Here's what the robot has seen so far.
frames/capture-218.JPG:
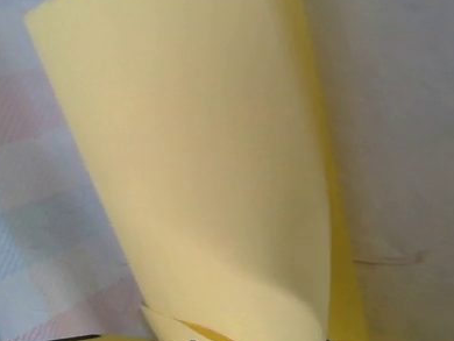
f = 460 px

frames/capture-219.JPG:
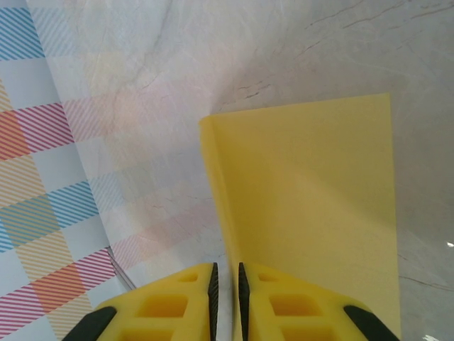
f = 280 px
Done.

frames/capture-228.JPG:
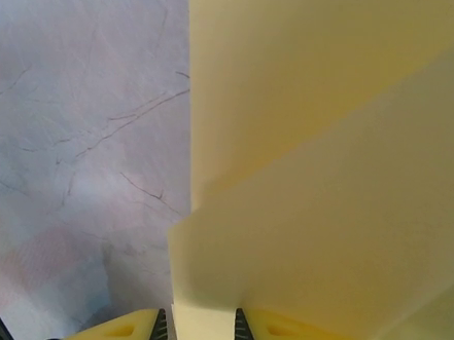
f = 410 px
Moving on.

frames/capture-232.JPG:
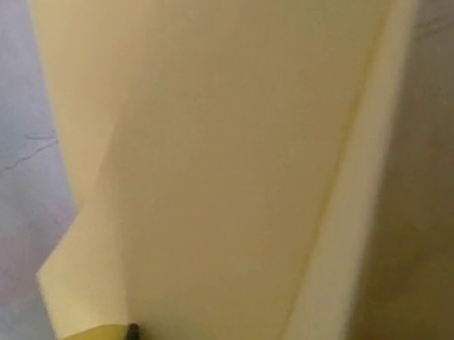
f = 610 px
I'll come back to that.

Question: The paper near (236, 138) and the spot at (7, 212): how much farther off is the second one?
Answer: around 3.0 inches

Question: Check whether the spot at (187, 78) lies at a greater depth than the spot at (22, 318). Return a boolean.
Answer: false

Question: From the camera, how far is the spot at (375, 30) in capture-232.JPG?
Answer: around 2.5 inches

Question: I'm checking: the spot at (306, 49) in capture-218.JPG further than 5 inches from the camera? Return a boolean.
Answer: false

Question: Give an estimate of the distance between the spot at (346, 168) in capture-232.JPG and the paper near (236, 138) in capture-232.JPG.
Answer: around 0.6 inches

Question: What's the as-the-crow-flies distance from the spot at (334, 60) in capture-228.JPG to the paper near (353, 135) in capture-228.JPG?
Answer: around 0.5 inches

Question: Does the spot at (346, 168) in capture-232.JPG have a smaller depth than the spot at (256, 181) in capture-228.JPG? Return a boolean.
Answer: true

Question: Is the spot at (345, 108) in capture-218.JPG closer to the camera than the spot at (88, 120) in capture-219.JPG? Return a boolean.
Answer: true

